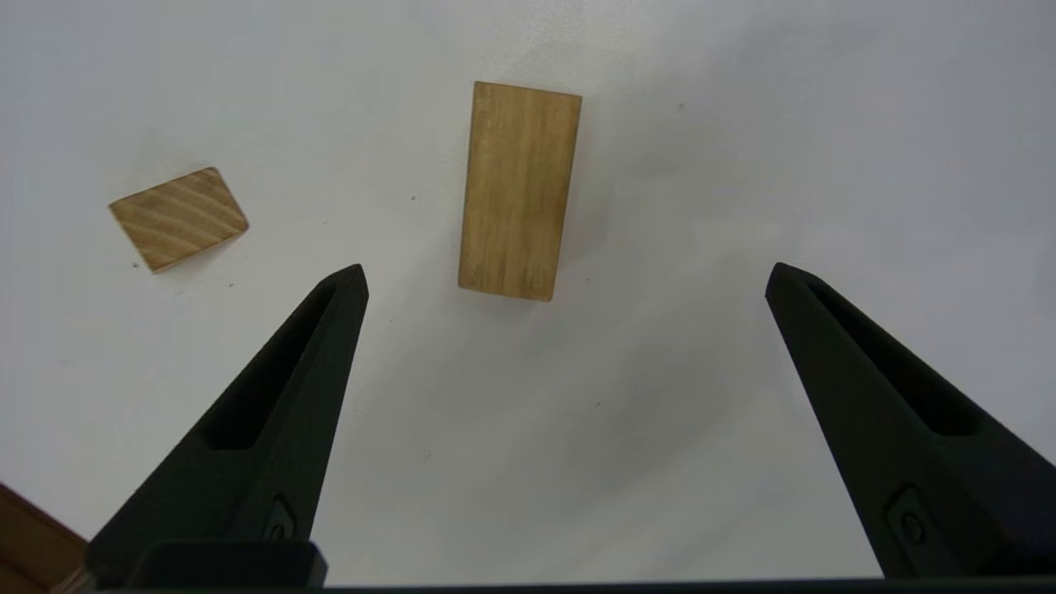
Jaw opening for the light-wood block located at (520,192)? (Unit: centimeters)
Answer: I'd put it at 2.9 cm.
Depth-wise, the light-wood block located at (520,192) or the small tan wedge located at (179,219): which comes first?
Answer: The light-wood block is nearer the lens.
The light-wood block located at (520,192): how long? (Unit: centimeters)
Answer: Best guess, 5.8 cm.
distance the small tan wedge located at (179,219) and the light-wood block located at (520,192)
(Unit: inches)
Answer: It's about 4.8 in.
